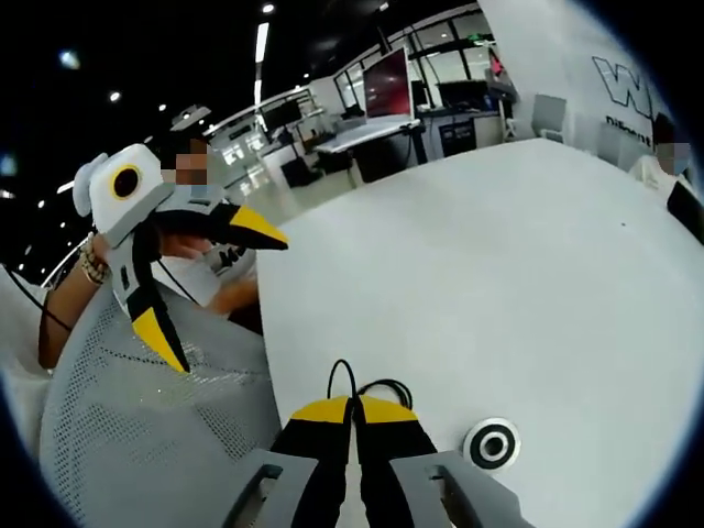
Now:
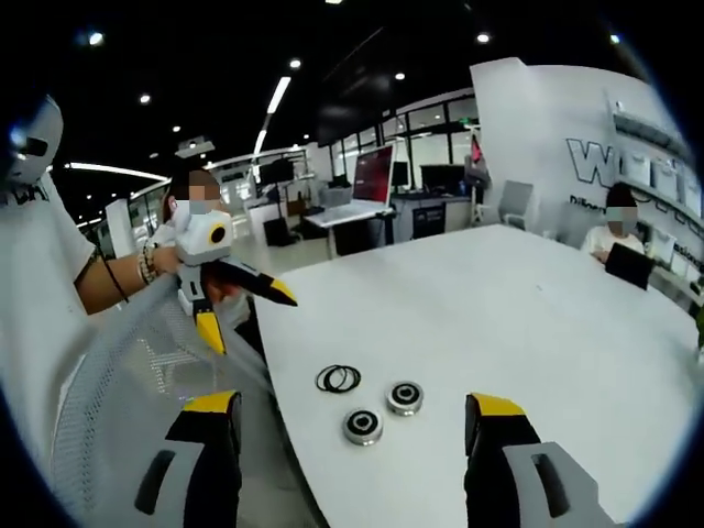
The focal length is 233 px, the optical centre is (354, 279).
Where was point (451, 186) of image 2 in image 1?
[475, 101]
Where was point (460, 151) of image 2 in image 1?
[477, 68]
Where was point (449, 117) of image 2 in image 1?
[457, 34]
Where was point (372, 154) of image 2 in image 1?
[379, 65]
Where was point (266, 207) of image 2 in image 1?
[280, 151]
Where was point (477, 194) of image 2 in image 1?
[505, 108]
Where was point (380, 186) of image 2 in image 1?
[398, 98]
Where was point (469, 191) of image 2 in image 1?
[496, 105]
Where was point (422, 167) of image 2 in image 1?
[439, 85]
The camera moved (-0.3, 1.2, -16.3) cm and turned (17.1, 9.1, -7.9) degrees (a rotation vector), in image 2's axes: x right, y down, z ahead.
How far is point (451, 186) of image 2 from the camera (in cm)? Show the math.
In image 1: (475, 101)
Lens distortion: too large to triangulate
Depth by eye ≈ 242.7 cm
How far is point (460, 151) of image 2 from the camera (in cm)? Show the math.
In image 1: (477, 68)
Lens distortion: too large to triangulate
Depth by eye ≈ 294.5 cm
